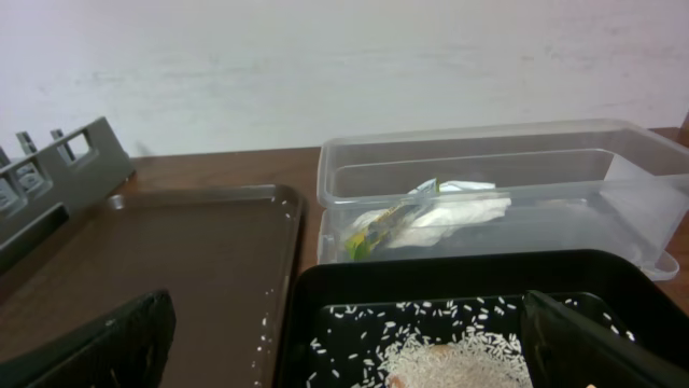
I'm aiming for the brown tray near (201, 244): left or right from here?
Left for the brown tray near (201, 244).
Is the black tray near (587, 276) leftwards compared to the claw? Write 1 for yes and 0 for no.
0
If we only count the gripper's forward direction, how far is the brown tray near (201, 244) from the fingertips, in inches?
10.3 inches in the pointing direction.
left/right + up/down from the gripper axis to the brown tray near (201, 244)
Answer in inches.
Move the gripper 6.3 inches left and 5.7 inches down.
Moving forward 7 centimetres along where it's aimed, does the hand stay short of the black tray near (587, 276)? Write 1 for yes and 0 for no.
1
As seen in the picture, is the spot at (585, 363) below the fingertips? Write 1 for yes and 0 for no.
1.
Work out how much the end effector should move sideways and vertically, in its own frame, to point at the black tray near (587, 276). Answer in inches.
The sideways and vertical offset from the gripper's axis to the black tray near (587, 276) is 8.0 inches right and 4.4 inches down.
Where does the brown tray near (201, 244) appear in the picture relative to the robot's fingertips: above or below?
The brown tray near (201, 244) appears above the robot's fingertips in the picture.
